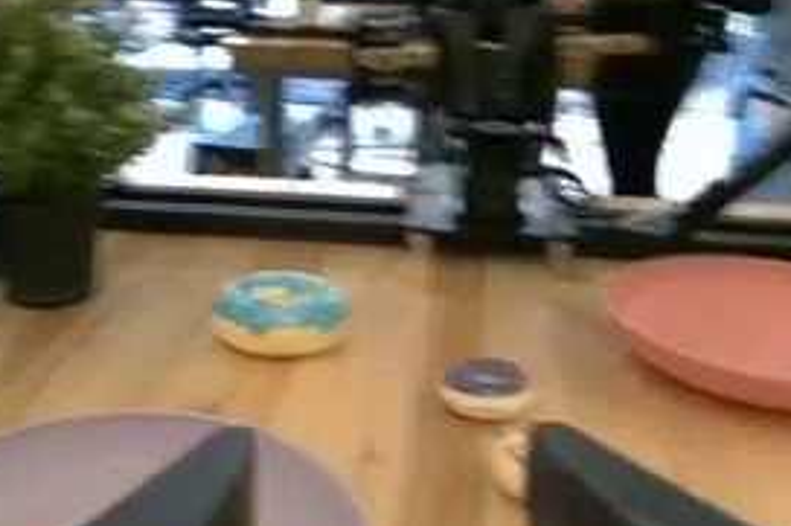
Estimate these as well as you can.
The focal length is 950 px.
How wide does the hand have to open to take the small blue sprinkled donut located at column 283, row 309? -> 0.080 meters.
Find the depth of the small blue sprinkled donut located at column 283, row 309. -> 0.558 meters.
